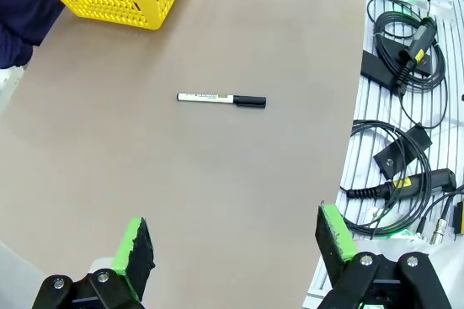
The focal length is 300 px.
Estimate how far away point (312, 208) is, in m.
0.405
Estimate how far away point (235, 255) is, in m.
0.391
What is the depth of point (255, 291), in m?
0.371
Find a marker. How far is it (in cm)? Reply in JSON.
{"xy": [242, 101], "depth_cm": 45.9}
